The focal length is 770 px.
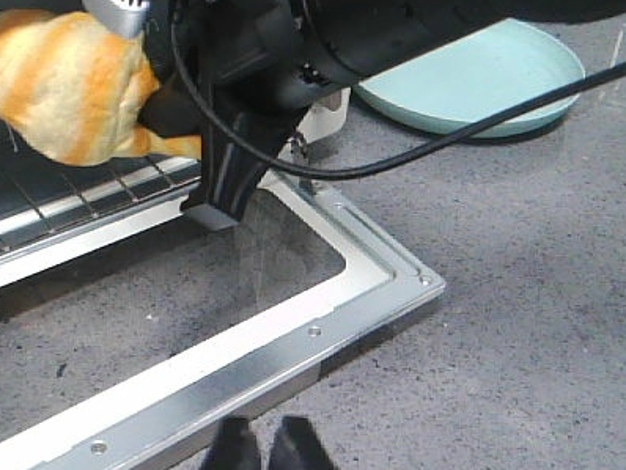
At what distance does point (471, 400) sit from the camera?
0.407 metres

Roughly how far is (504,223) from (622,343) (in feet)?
0.368

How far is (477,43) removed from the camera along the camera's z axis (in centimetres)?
71.0

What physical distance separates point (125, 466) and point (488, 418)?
0.185 m

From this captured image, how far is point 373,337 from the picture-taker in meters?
0.435

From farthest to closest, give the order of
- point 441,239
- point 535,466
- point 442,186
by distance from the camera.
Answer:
point 442,186 → point 441,239 → point 535,466

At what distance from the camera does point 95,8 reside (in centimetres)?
28.8

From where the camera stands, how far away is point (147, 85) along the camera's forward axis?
0.364m

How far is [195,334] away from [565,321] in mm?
213

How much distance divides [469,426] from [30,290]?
0.828ft

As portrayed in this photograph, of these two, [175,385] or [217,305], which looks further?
[217,305]

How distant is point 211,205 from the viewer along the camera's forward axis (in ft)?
1.021

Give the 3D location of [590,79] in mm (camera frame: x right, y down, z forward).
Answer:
(104, -58, 303)

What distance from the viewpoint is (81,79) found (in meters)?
0.354

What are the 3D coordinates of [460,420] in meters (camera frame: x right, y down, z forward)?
(0.074, 0.094, 0.397)

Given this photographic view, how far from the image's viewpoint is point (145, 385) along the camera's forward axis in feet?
1.159

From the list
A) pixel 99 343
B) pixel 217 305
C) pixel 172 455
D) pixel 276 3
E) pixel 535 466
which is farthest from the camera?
pixel 217 305

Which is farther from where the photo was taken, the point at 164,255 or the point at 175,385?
the point at 164,255

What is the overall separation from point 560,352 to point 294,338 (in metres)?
0.157

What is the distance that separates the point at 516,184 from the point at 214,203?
1.015ft

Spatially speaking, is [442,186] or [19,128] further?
[442,186]

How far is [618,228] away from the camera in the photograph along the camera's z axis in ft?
1.740

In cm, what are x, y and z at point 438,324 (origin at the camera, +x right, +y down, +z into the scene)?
(7.1, 5.1, 44.8)
